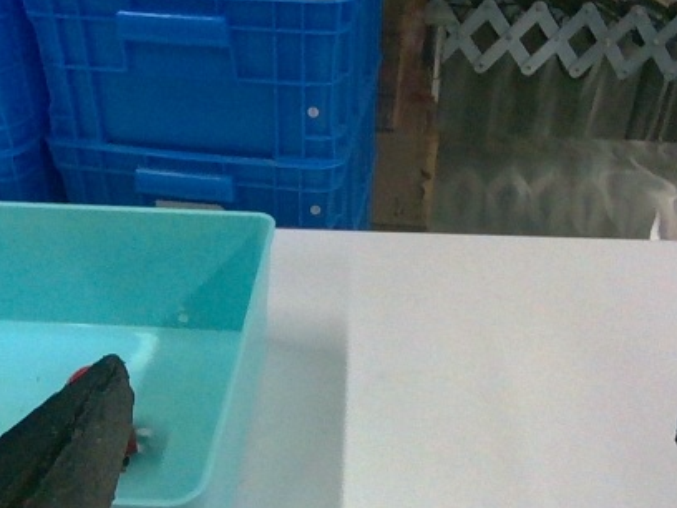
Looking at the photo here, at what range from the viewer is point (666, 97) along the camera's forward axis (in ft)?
7.278

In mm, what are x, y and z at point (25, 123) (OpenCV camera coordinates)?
(-317, -132, 669)

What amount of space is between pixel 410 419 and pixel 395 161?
711 mm

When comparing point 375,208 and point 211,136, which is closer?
point 211,136

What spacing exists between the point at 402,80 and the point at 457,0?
0.547 m

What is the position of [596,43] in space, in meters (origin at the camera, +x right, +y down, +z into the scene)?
(0.586, -0.479, 1.500)

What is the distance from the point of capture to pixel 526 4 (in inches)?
57.72

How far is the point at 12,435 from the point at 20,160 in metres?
0.665

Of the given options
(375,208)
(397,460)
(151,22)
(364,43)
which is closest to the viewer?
(397,460)

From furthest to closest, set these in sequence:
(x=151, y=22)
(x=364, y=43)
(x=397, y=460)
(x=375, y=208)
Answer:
(x=375, y=208) > (x=364, y=43) > (x=151, y=22) > (x=397, y=460)

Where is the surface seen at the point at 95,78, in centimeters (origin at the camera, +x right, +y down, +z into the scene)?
(-23.8, -17.1, 64.6)

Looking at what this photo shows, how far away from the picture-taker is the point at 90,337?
48.9cm

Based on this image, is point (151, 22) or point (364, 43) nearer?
point (151, 22)

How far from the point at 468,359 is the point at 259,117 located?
31.2 cm

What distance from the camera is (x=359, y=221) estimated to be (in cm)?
87.2

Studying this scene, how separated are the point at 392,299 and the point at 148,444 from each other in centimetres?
22.7

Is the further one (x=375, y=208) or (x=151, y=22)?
(x=375, y=208)

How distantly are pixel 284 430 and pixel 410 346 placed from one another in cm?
12.5

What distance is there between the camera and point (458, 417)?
0.444m

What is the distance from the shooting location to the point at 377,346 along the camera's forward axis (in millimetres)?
501

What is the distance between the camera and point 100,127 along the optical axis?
0.673 m

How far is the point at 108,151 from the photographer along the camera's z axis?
2.229 feet

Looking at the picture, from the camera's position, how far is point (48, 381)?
0.451 meters
